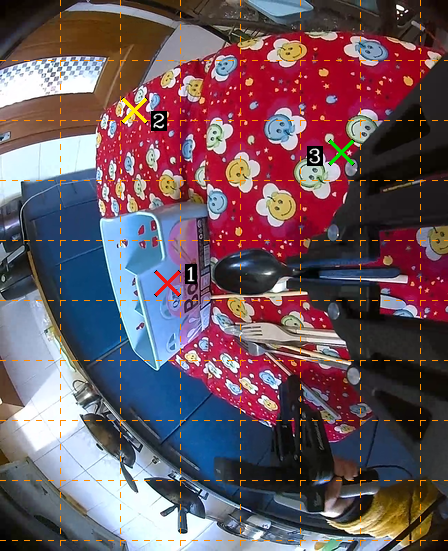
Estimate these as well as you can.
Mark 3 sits 133 millimeters from the camera.
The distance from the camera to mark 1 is 210 millimeters.
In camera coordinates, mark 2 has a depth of 228 millimeters.
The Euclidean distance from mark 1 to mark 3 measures 203 millimeters.
